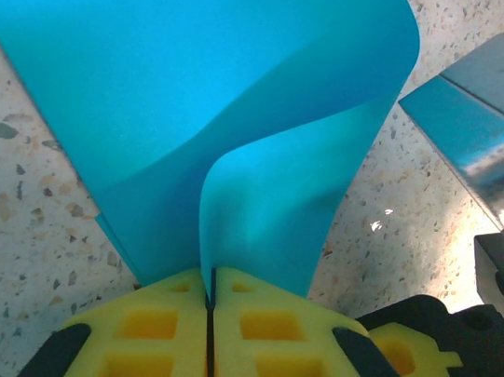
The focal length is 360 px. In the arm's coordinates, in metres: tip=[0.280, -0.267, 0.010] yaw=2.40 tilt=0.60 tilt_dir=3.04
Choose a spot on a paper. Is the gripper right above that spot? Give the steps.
Paper: pixel (187, 70)
Spot straight below the gripper: (207, 282)
Offset right in the picture ≈ -0.005 m
Offset up in the picture ≈ 0.053 m
Picture right, in the arm's axes = (cos(yaw), sin(yaw)) = (cos(2.40), sin(2.40)) = (-0.737, 0.675)
Picture up, in the arm's axes = (-sin(yaw), cos(yaw)) = (-0.675, -0.737)
Move = offset right × picture right + offset up × picture up = -0.005 × (-0.737, 0.675) + 0.053 × (-0.675, -0.737) = (-0.032, -0.042) m
Goal = tip + move = (0.280, -0.267) + (-0.032, -0.042) = (0.248, -0.309) m
Distance to move = √((-0.032)² + (-0.042)²) = 0.053 m
Lined up (within 0.02 m)? 0.053 ≥ 0.02, so no
